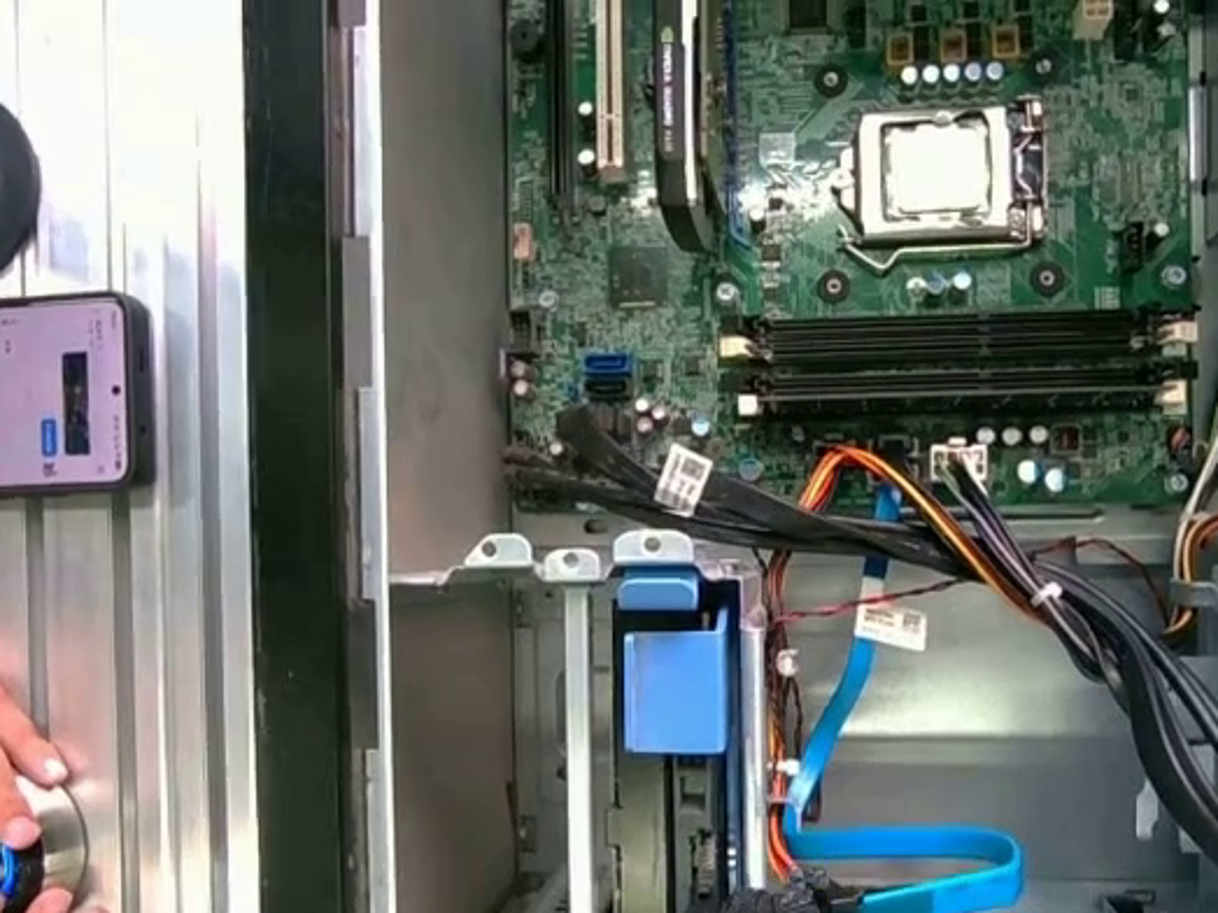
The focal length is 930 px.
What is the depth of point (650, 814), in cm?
20.4
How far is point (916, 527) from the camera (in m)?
0.286
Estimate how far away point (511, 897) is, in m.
0.334
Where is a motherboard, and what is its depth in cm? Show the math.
Location: (890, 224)
Opposite edges: (511, 253), (1193, 253)
Span in pixels = 1193 - 511 = 682 px
Actual span ≈ 24.2 cm
Depth = focal length * actual span / span in pixels = 930 * 24.2 / 682 = 33.0 cm
